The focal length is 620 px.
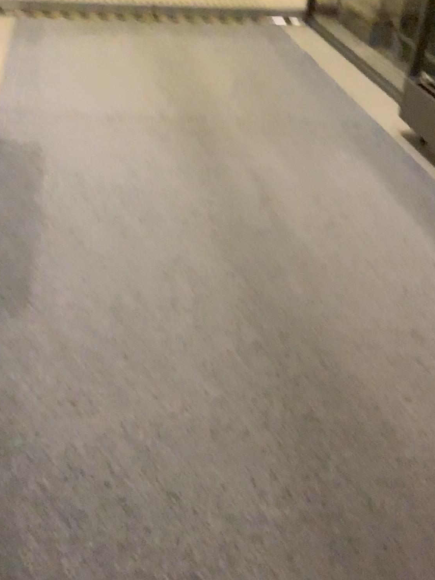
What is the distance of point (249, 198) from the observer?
110 inches

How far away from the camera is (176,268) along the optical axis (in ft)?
7.60

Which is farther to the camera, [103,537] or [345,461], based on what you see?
[345,461]

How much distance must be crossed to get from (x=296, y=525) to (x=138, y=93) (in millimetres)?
2977

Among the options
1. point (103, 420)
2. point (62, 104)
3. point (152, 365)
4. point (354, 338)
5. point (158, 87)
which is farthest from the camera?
point (158, 87)

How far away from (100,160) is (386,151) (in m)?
1.51

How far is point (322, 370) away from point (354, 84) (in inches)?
115

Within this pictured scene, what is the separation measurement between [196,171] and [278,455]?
166cm

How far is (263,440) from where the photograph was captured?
170cm

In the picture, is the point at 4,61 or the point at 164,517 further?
the point at 4,61

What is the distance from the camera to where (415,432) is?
175cm

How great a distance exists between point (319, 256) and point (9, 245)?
3.91 feet

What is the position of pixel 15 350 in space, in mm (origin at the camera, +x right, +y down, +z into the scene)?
(-613, 182, 1920)

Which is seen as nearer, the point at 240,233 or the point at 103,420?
the point at 103,420

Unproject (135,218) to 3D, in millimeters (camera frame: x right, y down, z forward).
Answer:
(-342, -296, 2580)

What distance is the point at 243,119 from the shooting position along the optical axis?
3.56 metres

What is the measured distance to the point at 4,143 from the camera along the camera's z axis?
3081 millimetres

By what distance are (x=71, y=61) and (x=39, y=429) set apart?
323cm

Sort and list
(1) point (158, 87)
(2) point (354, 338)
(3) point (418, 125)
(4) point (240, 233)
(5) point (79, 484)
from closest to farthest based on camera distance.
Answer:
1. (5) point (79, 484)
2. (2) point (354, 338)
3. (4) point (240, 233)
4. (3) point (418, 125)
5. (1) point (158, 87)

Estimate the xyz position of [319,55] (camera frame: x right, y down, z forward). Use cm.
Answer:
(81, -186, 479)

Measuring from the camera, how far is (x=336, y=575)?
1412 mm

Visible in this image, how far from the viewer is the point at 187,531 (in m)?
1.48

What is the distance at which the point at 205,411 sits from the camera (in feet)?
5.79
